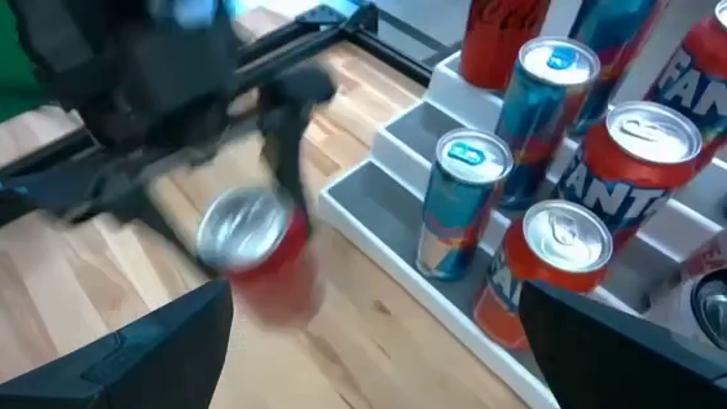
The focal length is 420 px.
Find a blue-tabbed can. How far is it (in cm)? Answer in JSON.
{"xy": [474, 157], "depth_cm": 28.5}
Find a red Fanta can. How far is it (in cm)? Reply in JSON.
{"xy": [706, 84], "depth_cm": 26.3}
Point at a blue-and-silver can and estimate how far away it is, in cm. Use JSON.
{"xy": [615, 23], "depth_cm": 28.7}
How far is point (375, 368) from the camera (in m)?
0.378
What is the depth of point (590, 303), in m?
0.090
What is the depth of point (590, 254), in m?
0.253
